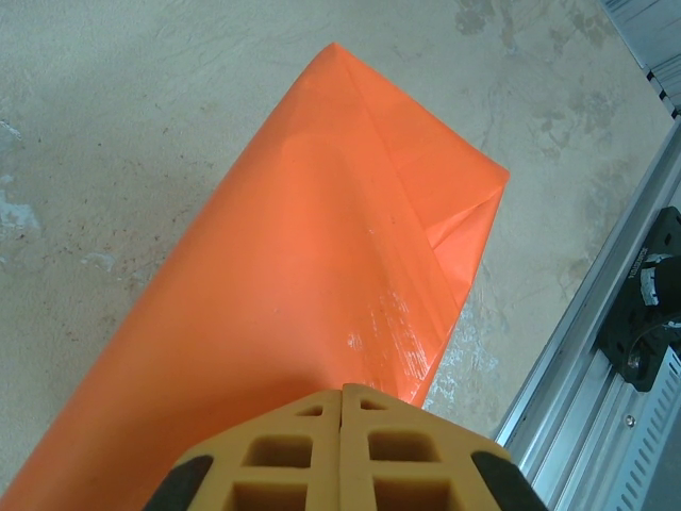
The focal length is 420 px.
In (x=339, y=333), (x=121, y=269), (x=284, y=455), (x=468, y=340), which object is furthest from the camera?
(x=468, y=340)

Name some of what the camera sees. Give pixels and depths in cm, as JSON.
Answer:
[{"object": "folded bright orange paper sheet", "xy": [318, 266], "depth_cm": 9.6}]

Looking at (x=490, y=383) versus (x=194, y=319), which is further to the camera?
(x=490, y=383)

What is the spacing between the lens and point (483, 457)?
6.2cm

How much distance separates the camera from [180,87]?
0.245m

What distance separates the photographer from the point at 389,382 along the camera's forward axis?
0.321ft

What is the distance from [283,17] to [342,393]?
0.278 meters

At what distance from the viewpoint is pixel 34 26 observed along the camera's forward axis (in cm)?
21.8

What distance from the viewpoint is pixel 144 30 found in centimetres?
24.2

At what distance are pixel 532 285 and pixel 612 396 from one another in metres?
0.127

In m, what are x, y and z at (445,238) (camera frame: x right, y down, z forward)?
(0.028, -0.004, 0.107)

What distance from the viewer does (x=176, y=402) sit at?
8.4 cm

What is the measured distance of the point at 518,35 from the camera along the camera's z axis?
1.282 feet

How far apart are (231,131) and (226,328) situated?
19.3 cm

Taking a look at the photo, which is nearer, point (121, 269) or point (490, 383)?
point (121, 269)

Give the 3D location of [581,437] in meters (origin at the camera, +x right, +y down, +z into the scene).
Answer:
(0.200, 0.150, 0.335)

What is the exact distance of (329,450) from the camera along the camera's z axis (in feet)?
0.214

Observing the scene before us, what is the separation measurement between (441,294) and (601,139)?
0.416 m
